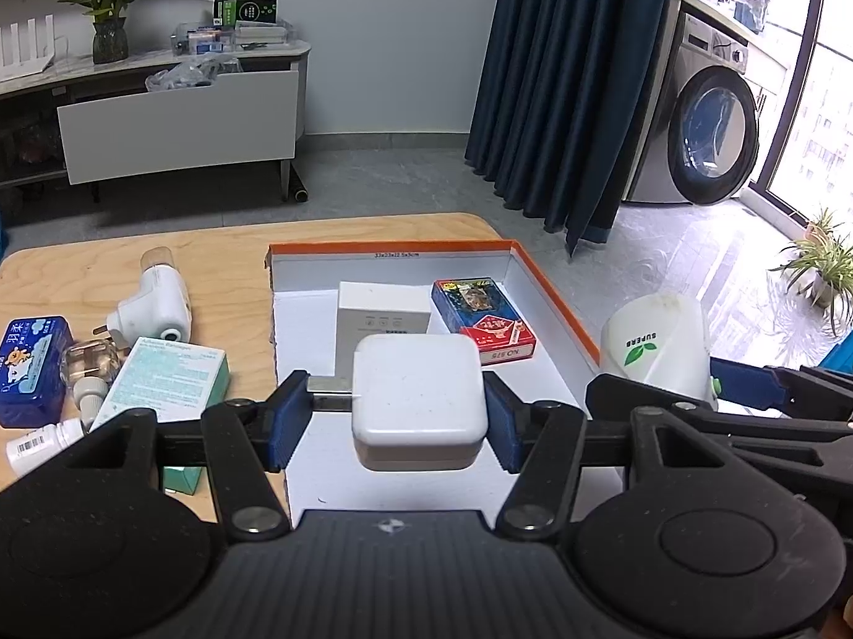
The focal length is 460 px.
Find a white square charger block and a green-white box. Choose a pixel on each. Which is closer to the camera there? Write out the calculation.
White square charger block: pixel (419, 401), depth: about 12.4 cm
Green-white box: pixel (168, 379), depth: about 23.5 cm
Depths: 12.4 < 23.5
Closer: white square charger block
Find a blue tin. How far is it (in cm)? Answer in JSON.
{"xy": [29, 361], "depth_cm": 22.1}
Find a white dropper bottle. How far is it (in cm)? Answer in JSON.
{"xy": [41, 444], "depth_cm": 18.1}
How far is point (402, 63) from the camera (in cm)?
133.8
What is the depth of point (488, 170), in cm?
139.0
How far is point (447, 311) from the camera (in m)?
0.337
